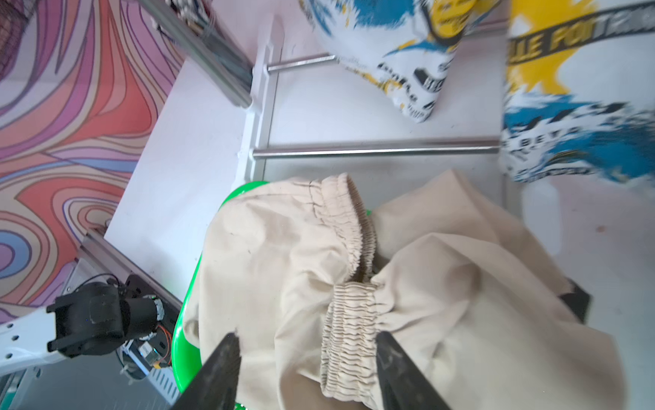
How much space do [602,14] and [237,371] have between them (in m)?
0.289

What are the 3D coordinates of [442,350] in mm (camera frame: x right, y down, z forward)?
(83, 100, 195)

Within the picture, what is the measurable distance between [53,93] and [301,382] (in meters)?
0.665

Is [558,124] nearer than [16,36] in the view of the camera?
Yes

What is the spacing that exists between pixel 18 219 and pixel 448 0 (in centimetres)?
78.1

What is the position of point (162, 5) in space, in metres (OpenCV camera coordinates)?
(-0.183, -0.206, 0.262)

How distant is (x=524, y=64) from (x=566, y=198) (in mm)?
180

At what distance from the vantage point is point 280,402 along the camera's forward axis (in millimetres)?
238

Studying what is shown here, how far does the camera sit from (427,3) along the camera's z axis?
24.0 cm

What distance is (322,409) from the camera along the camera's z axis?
0.238 metres

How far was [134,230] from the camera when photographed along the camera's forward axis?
52.2 centimetres

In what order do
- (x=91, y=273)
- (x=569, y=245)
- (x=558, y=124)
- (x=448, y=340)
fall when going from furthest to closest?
(x=91, y=273)
(x=569, y=245)
(x=558, y=124)
(x=448, y=340)

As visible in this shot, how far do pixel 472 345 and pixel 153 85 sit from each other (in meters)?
0.784

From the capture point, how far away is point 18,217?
1.481ft

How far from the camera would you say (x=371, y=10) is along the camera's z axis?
0.894 ft

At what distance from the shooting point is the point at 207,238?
304 mm

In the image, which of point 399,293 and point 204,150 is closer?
point 399,293

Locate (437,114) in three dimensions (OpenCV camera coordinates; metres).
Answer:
(0.156, -0.121, 0.381)

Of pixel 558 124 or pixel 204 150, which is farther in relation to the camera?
pixel 204 150

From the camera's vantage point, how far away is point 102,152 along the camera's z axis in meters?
0.548

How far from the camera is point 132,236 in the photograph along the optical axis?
0.521 meters

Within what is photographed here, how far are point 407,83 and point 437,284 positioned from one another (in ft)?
0.788

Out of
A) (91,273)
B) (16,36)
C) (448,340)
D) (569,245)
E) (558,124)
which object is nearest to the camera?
(448,340)
